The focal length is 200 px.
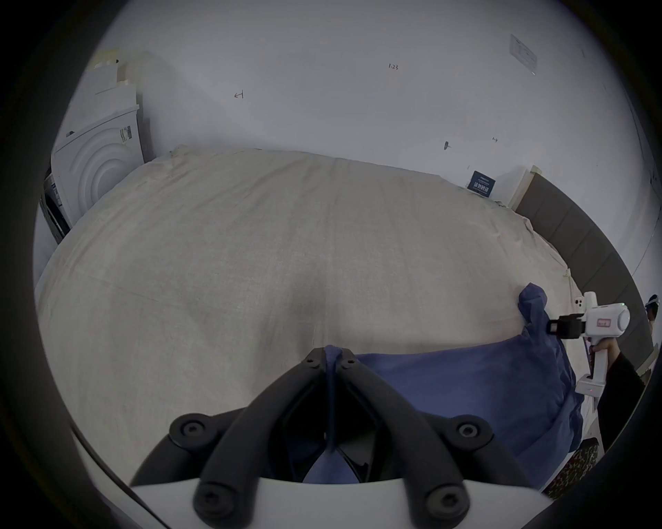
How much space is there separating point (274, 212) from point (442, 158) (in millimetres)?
869

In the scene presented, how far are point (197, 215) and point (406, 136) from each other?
865 millimetres

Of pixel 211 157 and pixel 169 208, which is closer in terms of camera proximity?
pixel 169 208

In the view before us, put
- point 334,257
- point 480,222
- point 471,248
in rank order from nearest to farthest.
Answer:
point 334,257
point 471,248
point 480,222

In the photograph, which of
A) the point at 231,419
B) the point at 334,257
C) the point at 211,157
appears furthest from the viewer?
the point at 211,157

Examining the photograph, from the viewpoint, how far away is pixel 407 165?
2.657 feet

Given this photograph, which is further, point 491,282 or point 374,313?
point 491,282

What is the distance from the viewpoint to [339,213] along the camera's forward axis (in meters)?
0.394

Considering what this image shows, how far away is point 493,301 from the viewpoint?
290 millimetres

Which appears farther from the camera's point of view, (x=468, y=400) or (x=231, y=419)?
(x=468, y=400)

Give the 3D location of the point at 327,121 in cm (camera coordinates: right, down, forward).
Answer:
(-2.0, -61.8, 69.2)

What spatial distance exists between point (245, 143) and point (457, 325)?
3.387ft

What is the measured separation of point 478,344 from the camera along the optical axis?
0.227m

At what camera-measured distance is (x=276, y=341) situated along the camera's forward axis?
0.660 ft

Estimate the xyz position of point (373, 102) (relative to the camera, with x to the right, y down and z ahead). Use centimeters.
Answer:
(17.5, -68.2, 61.9)

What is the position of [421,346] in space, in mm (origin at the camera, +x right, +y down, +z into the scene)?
(115, 105, 219)

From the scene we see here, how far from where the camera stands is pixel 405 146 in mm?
748

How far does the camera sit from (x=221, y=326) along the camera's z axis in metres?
0.199

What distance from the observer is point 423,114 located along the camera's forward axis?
24.61 inches

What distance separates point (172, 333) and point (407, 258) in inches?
14.68

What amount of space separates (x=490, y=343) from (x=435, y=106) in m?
0.922

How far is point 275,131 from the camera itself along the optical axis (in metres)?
0.722

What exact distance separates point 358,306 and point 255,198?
31.8 cm
